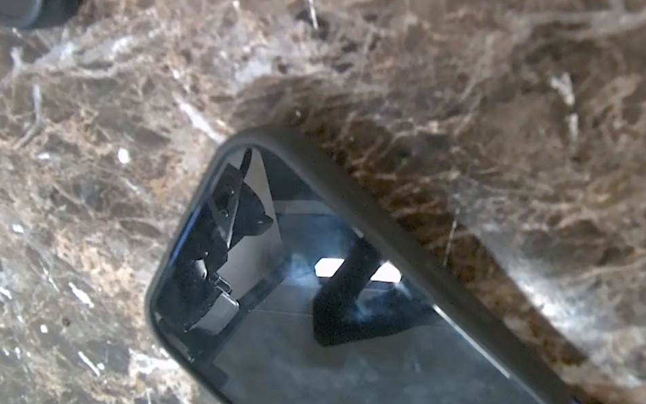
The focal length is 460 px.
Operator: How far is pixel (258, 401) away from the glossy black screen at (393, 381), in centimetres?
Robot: 4
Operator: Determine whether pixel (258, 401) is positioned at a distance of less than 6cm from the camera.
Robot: No
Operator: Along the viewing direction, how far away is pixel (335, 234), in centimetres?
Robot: 10
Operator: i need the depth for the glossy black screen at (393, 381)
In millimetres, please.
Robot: 104
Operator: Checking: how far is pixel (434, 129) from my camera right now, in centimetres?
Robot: 9
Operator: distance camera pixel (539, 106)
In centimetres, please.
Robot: 8
